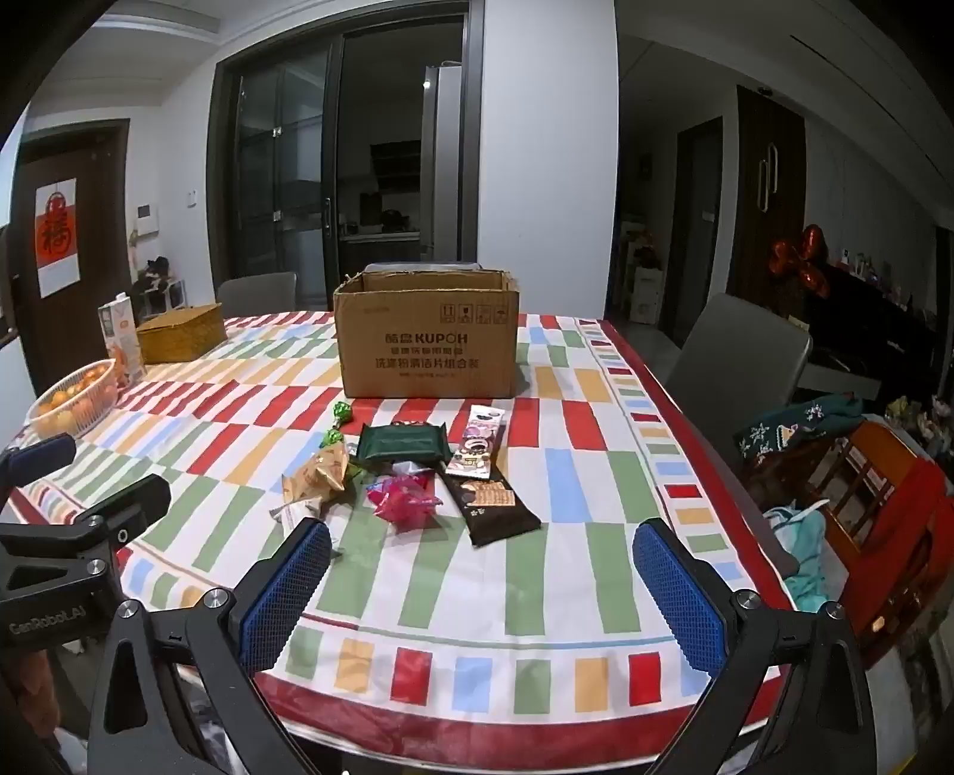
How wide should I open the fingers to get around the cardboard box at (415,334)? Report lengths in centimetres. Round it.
23 cm.

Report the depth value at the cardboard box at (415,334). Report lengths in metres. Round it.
0.45 m.

